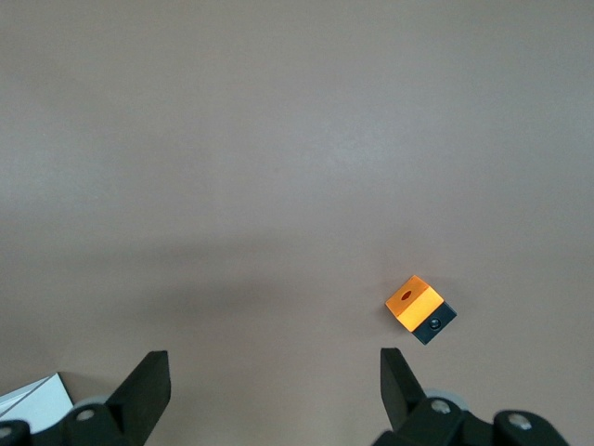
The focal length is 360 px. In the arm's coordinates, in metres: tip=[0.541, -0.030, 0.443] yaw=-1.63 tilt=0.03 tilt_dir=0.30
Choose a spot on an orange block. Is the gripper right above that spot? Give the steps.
Orange block: pixel (415, 301)
Where the gripper would land: (293, 235)
Error right in the image ≈ 0.187 m
Error up in the image ≈ -0.096 m
Image right, in the arm's axes = (cos(yaw), sin(yaw)) = (cos(-1.63), sin(-1.63)) = (-0.059, -0.998)
Image up, in the arm's axes = (-sin(yaw), cos(yaw)) = (0.998, -0.059)
Move = error right × image right + error up × image up = 0.187 × (-0.059, -0.998) + (-0.096) × (0.998, -0.059) = (-0.107, -0.181) m
Target = tip + move = (0.541, -0.030) + (-0.107, -0.181) = (0.434, -0.211) m
Length of the move = √((-0.107)² + (-0.181)²) = 0.210 m
Lined up (within 0.02 m)? 0.210 ≥ 0.02, so no
